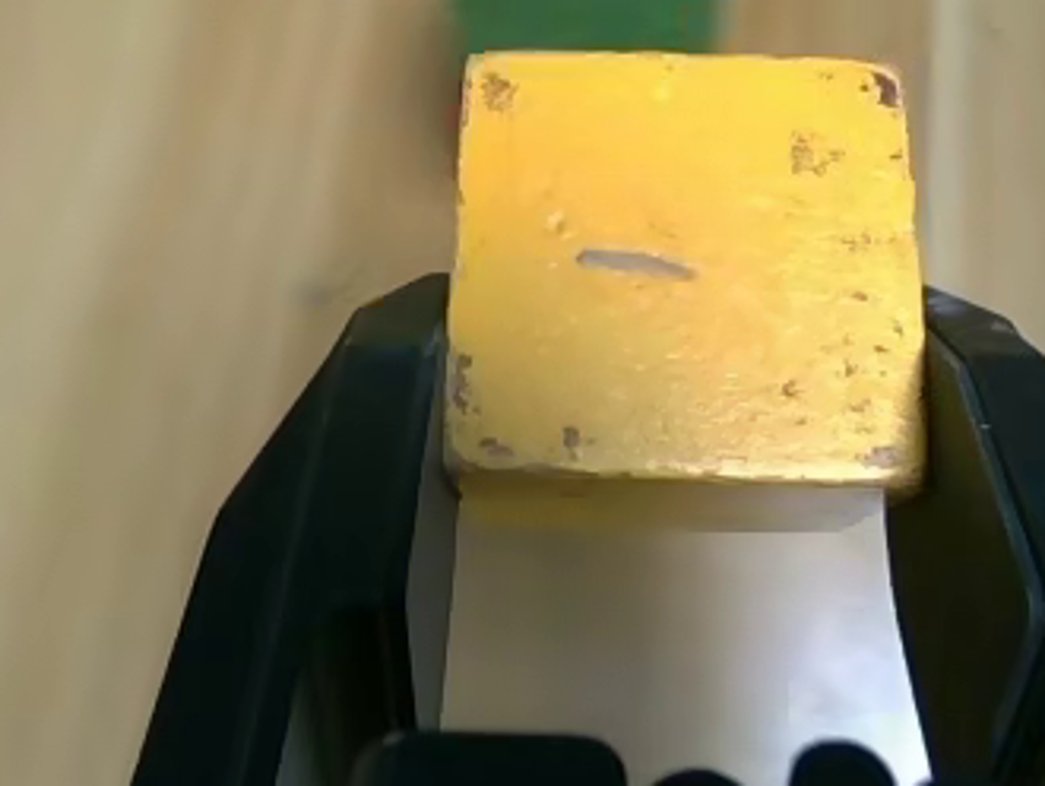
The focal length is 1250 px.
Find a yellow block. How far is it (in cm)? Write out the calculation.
Position in the image: (688, 286)
Opposite edges: (454, 280), (919, 280)
Apparent size = 919 − 454 = 465 px
True size ≈ 4.1 cm
Distance = focal length × true size ÷ apparent size = 1250 × 4.1 ÷ 465 = 11.0 cm
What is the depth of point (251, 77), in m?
0.26
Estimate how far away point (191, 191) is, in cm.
24.5
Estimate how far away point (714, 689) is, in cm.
20.1
